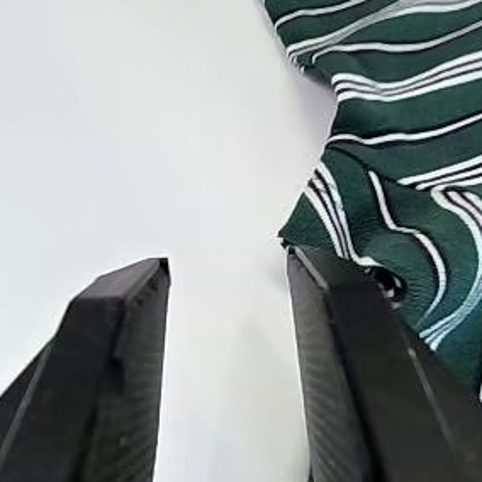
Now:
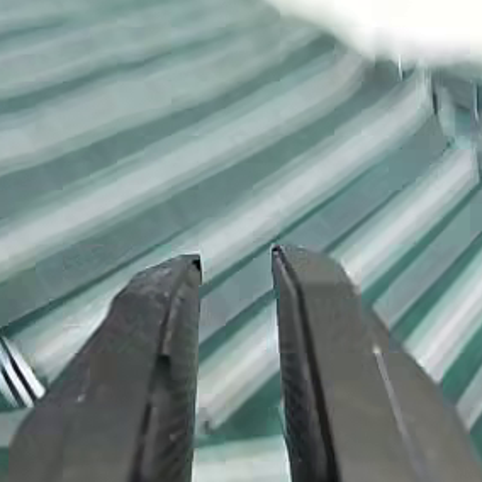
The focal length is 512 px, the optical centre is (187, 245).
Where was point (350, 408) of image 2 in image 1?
on the gripper
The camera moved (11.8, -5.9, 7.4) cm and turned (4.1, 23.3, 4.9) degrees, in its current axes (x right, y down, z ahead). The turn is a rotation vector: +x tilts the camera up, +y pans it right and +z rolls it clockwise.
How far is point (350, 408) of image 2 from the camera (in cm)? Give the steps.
In image 1: it moves with the camera, so can't triangulate
Depth ≈ 6.0 cm
